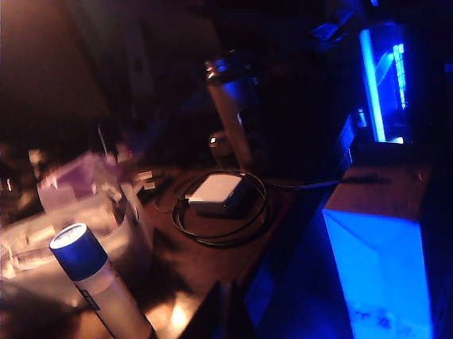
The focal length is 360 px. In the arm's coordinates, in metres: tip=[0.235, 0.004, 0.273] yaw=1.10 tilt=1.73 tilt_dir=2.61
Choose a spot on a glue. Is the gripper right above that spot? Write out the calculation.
Glue: at (98, 280)
Spot straight below the gripper: below the picture
Gap right in the picture ~ -0.198 m
Gap up in the picture ~ 0.201 m
Picture right, in the arm's axes = (cos(yaw), sin(yaw)) = (cos(1.10), sin(1.10)) = (0.454, 0.891)
Picture up, in the arm's axes = (-sin(yaw), cos(yaw)) = (-0.891, 0.454)
Move = gap right * picture right + gap up * picture up = -0.198 * (0.454, 0.891) + 0.201 * (-0.891, 0.454) = (-0.269, -0.085) m
Goal = tip + move = (0.235, 0.004) + (-0.269, -0.085) = (-0.034, -0.081) m
Distance to move = sqrt((-0.269)**2 + (-0.085)**2) = 0.282 m
Lined up (within 0.02 m)? 0.282 >= 0.02, so no
